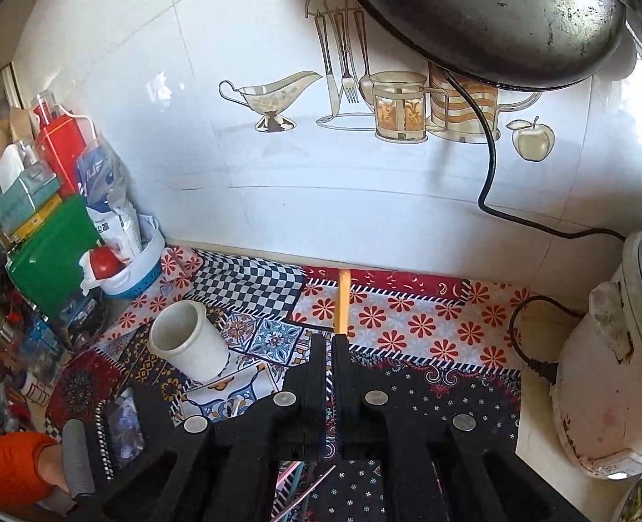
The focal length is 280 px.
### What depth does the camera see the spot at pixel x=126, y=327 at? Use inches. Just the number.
17.4

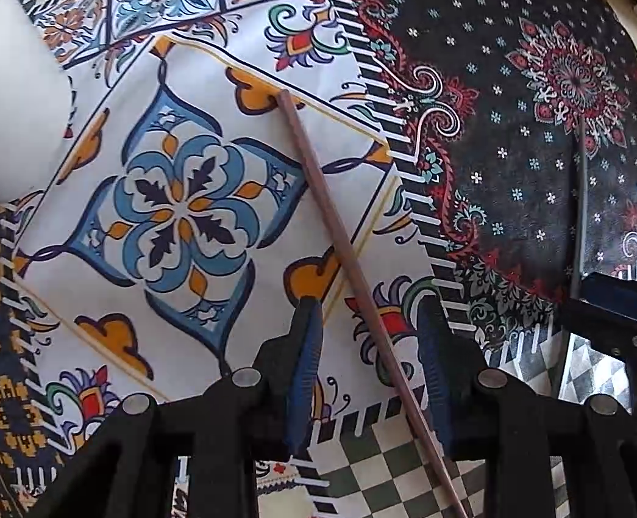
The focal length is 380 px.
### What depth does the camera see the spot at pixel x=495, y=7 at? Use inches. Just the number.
7.1

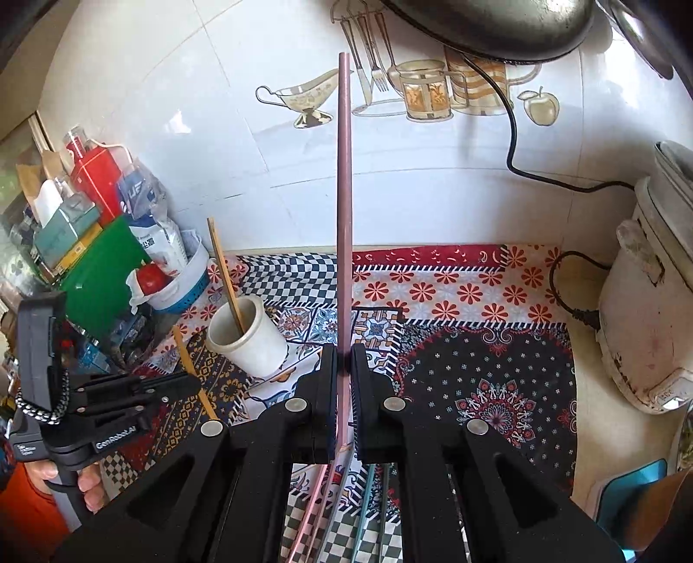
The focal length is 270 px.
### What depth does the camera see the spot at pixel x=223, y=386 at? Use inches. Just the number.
14.9

